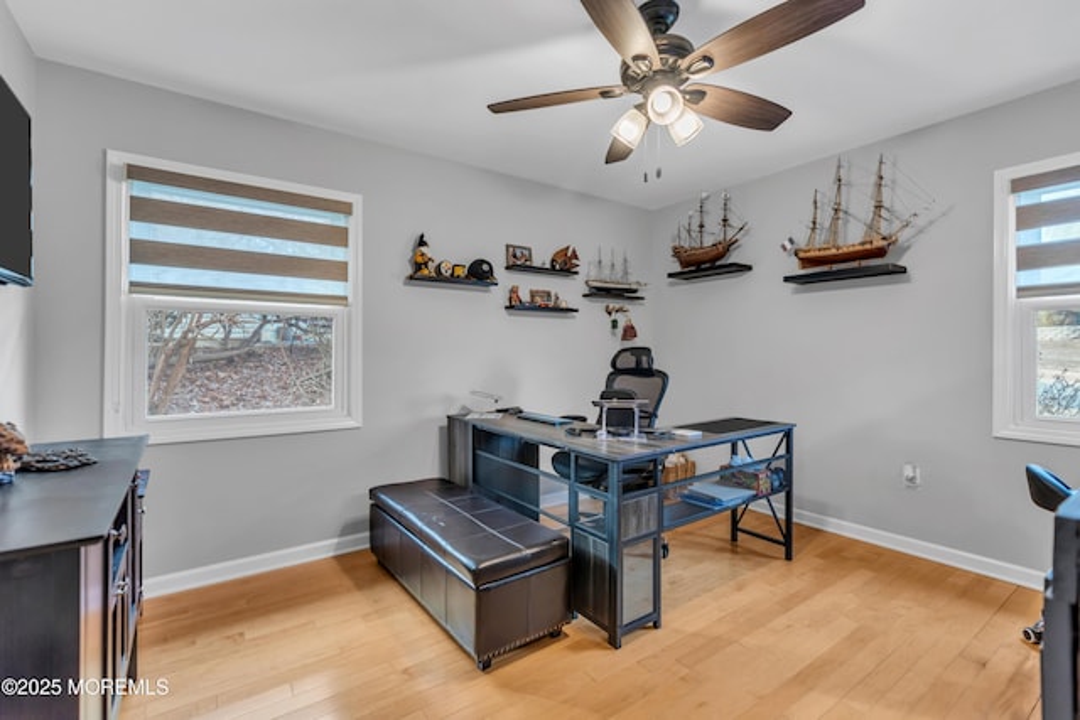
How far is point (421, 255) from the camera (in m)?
3.232
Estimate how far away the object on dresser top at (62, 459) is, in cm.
153.5
